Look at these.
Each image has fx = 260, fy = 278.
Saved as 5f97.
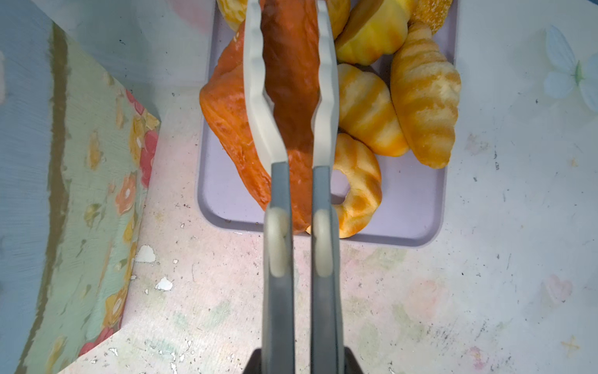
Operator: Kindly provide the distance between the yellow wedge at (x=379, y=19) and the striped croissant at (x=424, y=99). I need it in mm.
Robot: 79 mm.
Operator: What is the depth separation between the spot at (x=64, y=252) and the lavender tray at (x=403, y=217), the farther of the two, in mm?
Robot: 140 mm.
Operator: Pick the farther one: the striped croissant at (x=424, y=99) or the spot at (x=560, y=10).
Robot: The spot at (x=560, y=10).
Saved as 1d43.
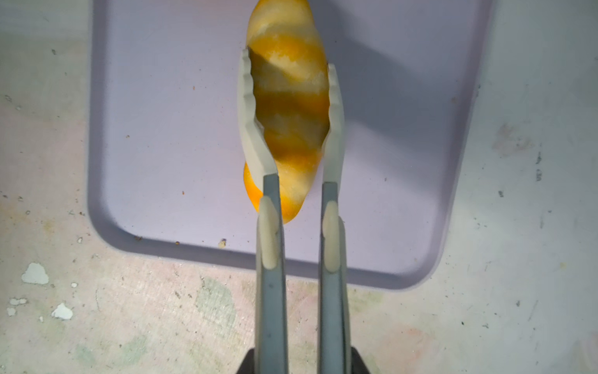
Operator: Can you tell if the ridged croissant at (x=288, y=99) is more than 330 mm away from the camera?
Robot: No.
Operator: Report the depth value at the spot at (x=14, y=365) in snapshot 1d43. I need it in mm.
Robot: 211 mm.
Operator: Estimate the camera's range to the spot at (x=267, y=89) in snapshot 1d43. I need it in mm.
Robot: 139 mm.
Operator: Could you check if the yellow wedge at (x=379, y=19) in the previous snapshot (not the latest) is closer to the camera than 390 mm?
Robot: Yes.
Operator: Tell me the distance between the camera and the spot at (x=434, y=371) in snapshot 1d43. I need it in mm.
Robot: 219 mm.
